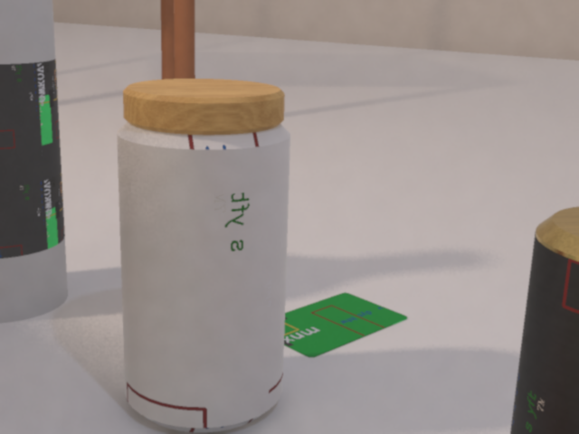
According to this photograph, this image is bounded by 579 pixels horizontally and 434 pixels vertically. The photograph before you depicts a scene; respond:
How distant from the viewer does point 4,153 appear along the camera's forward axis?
0.44 m

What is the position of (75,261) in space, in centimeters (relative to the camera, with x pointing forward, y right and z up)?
(56.7, -15.4, -3.2)

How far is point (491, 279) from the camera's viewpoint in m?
0.56

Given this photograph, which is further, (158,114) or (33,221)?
(33,221)

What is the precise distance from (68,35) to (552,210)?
246.1 cm

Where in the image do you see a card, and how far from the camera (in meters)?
(335, 324), 0.473 meters

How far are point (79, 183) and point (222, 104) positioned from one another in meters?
0.51

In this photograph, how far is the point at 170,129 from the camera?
31.6 centimetres

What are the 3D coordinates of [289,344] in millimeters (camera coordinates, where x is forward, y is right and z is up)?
(444, 0, -72)

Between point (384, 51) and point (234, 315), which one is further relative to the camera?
point (384, 51)

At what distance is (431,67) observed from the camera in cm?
210.6

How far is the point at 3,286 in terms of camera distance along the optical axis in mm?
456

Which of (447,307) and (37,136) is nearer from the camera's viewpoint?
(37,136)

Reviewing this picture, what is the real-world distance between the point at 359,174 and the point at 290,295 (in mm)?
368

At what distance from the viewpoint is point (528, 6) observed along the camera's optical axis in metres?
2.53

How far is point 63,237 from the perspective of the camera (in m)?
0.49

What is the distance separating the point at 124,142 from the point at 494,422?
214 mm

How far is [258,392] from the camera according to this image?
0.36 metres
